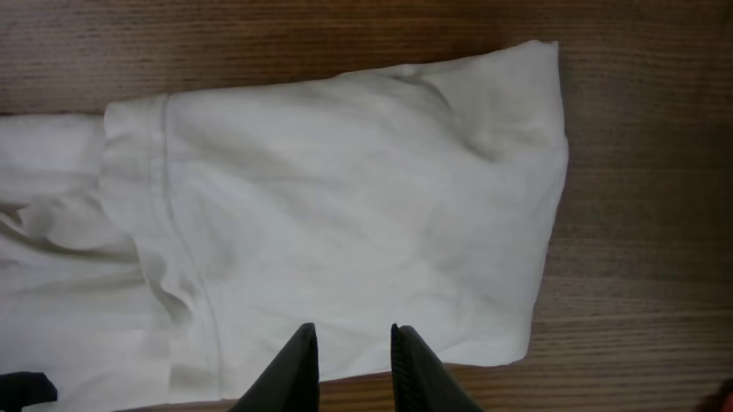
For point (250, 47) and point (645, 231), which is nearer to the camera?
point (250, 47)

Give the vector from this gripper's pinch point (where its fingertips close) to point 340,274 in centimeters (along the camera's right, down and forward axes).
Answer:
(-1.2, 0.3, 10.7)

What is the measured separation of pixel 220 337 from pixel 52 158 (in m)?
0.127

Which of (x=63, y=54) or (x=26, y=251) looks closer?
(x=63, y=54)

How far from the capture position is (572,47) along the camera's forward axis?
0.181 metres

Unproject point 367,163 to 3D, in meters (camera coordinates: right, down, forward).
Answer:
(0.002, -0.021, 0.184)

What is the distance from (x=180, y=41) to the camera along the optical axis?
17.2 cm

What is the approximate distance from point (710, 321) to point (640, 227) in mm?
91

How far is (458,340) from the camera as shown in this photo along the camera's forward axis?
0.213 m

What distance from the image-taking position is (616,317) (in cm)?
23.3

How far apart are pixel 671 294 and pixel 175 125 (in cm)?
30.3

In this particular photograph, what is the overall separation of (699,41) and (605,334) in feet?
0.570

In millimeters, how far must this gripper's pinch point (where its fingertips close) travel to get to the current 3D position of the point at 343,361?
138

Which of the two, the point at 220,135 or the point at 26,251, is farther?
the point at 26,251

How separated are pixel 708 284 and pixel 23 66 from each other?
15.52 inches

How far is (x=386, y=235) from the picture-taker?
196 mm

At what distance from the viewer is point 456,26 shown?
0.577 ft

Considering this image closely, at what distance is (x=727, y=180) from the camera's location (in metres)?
0.208

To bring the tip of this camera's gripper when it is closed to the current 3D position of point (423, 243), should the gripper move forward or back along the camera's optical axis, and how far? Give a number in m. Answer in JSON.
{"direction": "forward", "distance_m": 0.101}

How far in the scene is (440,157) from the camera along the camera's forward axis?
0.590 feet

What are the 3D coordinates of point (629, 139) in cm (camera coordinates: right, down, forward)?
(14.3, -3.5, 19.7)

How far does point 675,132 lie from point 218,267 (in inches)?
10.08

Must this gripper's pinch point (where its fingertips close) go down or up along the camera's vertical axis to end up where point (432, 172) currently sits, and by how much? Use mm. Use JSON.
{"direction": "up", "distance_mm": 51}

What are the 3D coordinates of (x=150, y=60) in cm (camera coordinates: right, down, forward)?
(-10.0, -6.8, 17.4)

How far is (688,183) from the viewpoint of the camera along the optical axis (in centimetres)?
20.7
